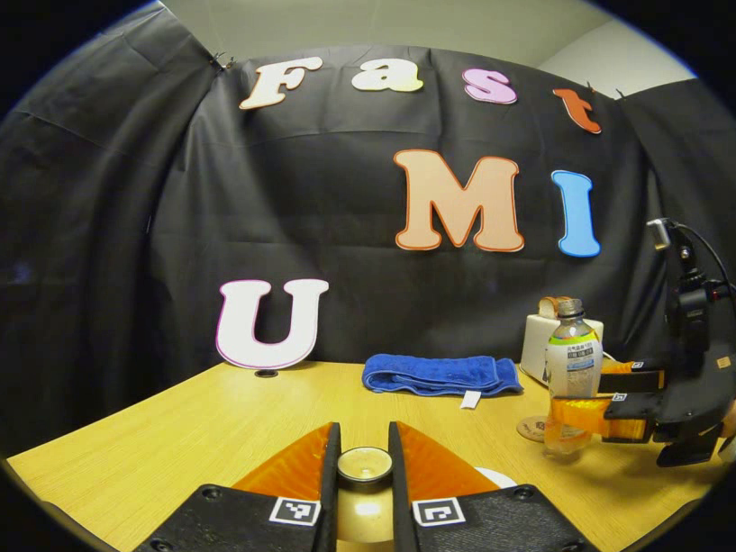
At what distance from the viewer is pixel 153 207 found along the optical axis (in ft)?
2.347

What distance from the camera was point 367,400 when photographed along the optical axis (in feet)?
1.701

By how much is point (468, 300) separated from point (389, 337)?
0.270 metres

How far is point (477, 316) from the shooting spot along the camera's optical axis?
81.5 cm

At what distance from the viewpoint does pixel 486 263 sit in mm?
801

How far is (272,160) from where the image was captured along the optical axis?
34.42 inches

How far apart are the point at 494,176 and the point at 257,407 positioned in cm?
92.1

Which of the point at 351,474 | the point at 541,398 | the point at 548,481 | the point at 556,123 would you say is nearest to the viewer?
the point at 351,474

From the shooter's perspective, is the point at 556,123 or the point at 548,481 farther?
the point at 556,123

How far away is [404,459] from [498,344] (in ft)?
2.703

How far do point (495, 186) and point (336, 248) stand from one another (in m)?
0.533

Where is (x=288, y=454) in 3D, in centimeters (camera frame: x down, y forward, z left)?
(8.4, 9.6, 3.4)

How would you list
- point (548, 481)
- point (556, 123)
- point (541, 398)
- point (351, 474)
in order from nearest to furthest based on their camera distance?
point (351, 474) → point (548, 481) → point (541, 398) → point (556, 123)

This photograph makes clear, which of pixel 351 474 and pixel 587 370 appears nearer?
pixel 351 474

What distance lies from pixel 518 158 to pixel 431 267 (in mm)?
527

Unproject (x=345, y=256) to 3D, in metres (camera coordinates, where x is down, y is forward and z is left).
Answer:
(-0.068, 0.855, 0.067)

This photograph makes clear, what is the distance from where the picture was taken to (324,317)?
2.862 feet

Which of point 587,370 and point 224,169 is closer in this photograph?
point 587,370

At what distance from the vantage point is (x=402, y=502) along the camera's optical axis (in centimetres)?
6.1

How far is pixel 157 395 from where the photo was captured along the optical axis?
38.2cm

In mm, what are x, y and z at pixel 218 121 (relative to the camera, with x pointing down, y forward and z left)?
(-709, 872, 581)

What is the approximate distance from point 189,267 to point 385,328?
2.126 feet

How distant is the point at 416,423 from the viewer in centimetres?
41.5
